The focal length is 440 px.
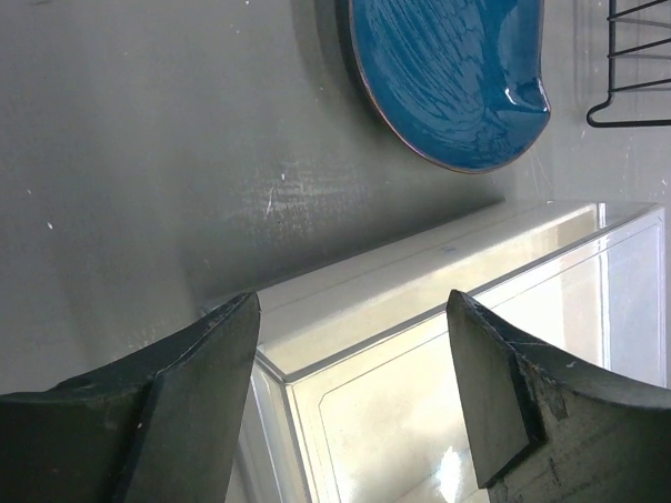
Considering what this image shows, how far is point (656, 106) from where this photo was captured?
0.412 meters

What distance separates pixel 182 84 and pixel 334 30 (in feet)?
0.288

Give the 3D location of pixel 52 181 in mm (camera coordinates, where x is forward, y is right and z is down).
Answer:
(176, -114, -28)

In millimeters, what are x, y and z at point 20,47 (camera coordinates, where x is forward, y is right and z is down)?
(166, -119, -77)

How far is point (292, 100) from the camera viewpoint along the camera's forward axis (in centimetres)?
22.3

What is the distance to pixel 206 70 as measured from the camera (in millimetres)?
200

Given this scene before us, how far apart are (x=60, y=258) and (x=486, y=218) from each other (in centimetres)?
23.8

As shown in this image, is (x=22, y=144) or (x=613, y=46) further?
(x=613, y=46)

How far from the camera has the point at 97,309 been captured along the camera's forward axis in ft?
0.624

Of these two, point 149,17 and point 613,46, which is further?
point 613,46

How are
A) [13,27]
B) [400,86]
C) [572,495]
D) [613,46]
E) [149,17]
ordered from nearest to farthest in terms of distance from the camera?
1. [572,495]
2. [13,27]
3. [149,17]
4. [400,86]
5. [613,46]

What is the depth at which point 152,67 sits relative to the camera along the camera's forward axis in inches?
7.44

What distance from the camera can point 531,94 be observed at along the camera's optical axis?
0.275 m

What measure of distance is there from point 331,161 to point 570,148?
22.8 centimetres

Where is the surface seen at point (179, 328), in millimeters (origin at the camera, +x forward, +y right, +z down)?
(209, -74, 36)

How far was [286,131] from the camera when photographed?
22.3 cm

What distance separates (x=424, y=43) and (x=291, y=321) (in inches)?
6.97

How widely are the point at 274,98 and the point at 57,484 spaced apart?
0.194 m

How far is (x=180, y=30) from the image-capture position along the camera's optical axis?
0.631ft

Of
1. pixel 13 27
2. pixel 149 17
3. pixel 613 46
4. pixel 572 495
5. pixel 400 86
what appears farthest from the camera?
pixel 613 46

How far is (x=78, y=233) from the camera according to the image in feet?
0.600

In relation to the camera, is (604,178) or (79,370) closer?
(79,370)

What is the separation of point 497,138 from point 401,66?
0.246 feet
